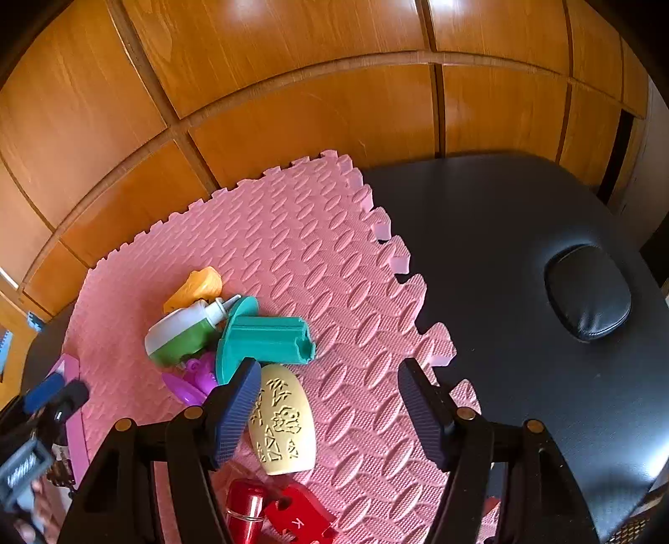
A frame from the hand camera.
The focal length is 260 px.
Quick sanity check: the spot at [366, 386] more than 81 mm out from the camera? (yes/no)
yes

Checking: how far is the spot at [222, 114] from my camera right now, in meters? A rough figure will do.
0.27

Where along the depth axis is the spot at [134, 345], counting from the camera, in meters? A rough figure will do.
0.23

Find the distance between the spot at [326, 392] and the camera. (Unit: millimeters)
165

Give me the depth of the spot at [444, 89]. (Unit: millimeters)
274

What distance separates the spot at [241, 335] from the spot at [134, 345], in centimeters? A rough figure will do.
18

